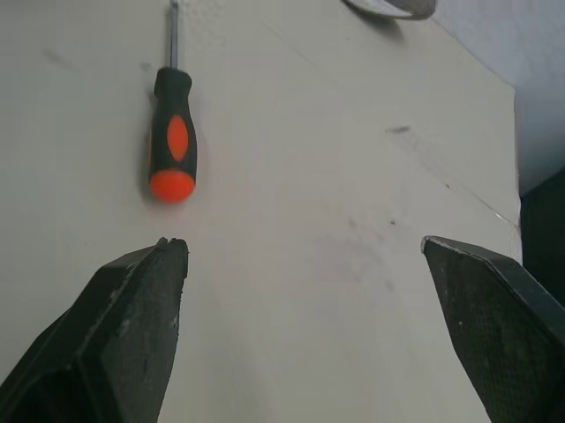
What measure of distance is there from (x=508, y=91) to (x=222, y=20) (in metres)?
0.499

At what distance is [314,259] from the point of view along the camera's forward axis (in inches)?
8.28

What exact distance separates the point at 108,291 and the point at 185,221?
12.2 centimetres

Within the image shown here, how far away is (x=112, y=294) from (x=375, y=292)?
18.1cm

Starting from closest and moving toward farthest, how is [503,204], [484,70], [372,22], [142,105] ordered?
[142,105] → [503,204] → [372,22] → [484,70]

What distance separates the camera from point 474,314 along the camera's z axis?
75mm

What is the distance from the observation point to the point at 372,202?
0.264 m

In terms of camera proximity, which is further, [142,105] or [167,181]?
[142,105]

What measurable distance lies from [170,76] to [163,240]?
0.150 meters

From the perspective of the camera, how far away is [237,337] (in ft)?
0.523

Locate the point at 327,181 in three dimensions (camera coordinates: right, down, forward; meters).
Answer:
(0.033, -0.022, 0.253)

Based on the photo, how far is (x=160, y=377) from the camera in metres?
0.075

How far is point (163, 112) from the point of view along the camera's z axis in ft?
0.618

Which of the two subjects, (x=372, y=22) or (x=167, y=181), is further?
(x=372, y=22)

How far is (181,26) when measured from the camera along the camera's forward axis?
0.860 feet

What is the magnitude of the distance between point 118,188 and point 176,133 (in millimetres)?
40

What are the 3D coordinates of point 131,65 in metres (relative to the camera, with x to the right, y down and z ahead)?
(-0.095, -0.093, 0.220)

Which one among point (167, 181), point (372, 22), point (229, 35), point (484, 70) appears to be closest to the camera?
point (167, 181)

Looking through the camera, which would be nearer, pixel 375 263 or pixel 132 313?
pixel 132 313

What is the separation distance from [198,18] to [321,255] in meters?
0.215

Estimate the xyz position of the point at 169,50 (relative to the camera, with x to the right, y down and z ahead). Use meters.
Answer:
(-0.079, -0.113, 0.242)

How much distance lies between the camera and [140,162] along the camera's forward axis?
0.190 meters

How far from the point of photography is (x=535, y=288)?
63mm
